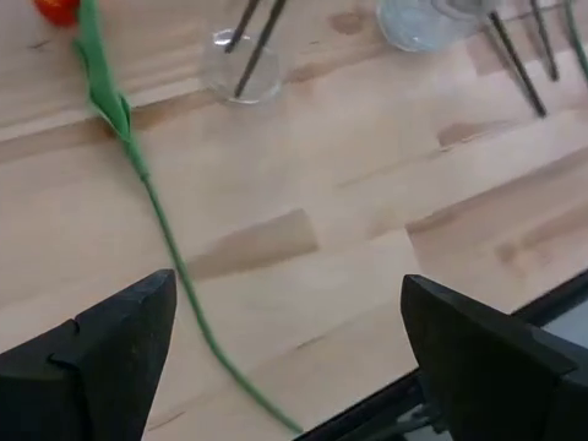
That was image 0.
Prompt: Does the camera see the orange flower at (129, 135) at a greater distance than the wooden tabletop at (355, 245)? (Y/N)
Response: N

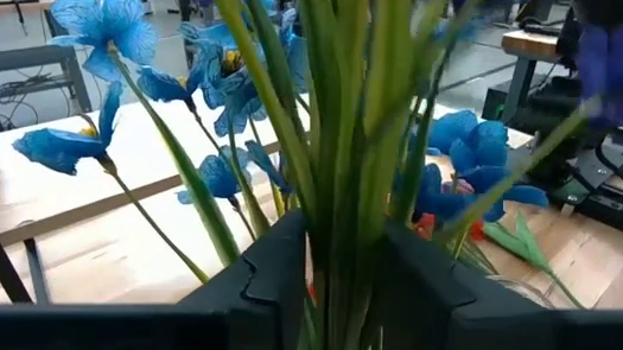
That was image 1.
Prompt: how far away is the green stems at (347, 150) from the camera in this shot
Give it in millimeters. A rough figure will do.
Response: 93

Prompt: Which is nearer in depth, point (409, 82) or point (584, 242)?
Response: point (409, 82)

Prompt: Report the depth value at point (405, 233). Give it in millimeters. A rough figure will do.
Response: 89

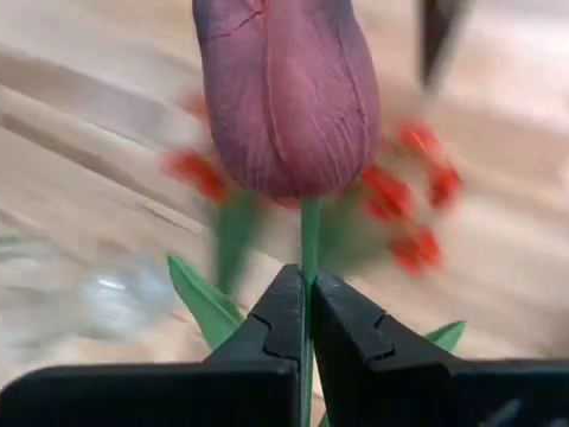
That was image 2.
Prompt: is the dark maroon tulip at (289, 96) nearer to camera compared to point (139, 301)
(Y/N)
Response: Y

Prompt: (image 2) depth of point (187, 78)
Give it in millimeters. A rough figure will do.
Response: 344

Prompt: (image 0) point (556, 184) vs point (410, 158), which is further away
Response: point (556, 184)

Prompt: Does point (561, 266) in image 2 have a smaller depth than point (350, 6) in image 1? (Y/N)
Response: N

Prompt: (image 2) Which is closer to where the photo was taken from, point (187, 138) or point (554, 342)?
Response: point (554, 342)

